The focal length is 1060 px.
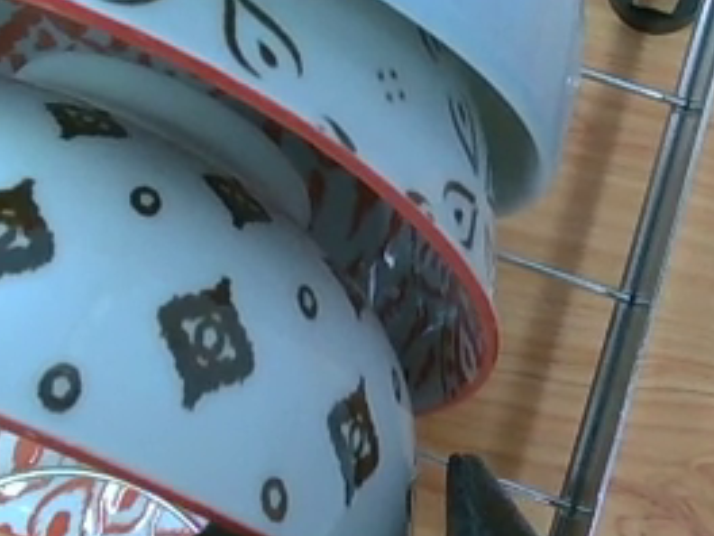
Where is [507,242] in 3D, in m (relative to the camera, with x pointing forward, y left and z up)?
(0.238, -0.034, 0.006)

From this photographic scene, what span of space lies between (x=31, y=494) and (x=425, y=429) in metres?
0.084

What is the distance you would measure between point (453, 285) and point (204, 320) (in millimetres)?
53

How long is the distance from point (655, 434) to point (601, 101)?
0.252 feet

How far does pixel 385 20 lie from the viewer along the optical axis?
0.387 feet

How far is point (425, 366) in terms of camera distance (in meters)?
0.163

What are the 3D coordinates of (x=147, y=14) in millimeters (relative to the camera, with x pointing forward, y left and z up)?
(99, 19, 23)

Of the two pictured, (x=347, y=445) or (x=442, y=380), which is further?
(x=442, y=380)

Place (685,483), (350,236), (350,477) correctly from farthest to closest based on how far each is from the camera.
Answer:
(685,483) > (350,236) > (350,477)

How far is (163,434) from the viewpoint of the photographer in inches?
3.87

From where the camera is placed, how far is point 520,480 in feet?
0.747

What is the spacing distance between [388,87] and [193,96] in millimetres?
29

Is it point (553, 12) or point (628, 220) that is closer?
point (553, 12)

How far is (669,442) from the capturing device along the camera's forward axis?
0.226 meters

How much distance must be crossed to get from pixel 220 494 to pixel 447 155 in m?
0.046

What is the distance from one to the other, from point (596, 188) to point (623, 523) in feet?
0.247

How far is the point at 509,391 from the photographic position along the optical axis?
0.760ft

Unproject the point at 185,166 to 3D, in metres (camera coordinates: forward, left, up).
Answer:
(0.118, 0.019, 0.011)

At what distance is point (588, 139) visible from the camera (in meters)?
0.241

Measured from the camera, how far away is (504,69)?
0.389ft

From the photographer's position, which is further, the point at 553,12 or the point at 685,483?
the point at 685,483

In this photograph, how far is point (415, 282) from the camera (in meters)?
0.158

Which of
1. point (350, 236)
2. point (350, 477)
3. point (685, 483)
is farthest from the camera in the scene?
point (685, 483)
